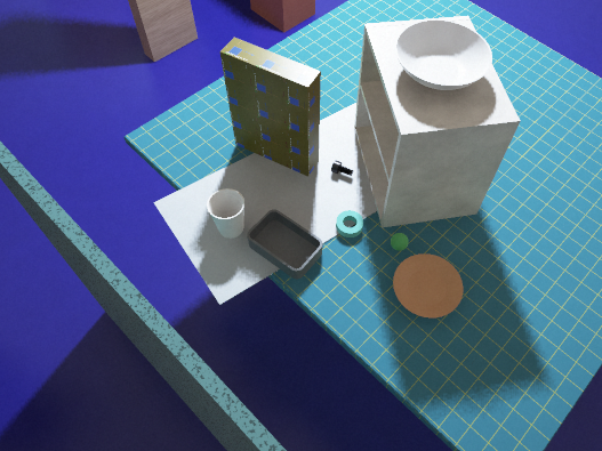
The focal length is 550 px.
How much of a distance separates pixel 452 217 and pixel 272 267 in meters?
0.433

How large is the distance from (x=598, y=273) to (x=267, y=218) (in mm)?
748

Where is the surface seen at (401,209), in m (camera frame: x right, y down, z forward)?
(0.220, -0.035, 1.185)

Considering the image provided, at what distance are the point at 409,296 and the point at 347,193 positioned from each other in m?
0.294

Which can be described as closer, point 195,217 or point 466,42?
point 466,42

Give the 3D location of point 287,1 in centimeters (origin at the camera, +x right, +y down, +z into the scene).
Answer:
(-6.2, -100.8, 244.9)

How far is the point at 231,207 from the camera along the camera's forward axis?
1.224 meters

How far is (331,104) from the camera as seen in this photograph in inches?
56.93

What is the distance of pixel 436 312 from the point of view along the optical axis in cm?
111.7

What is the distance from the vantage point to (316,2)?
2697 millimetres

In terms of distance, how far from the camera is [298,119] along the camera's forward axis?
116.2 centimetres

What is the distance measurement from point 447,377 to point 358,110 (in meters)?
0.658

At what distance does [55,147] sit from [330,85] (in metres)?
1.266

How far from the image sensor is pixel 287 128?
47.57 inches

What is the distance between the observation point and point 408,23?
1.128 metres

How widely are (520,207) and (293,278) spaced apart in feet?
1.869

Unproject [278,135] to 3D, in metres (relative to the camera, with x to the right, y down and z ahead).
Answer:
(-0.051, -0.205, 1.247)

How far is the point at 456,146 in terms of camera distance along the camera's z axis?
1020 millimetres

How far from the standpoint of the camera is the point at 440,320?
1122 mm
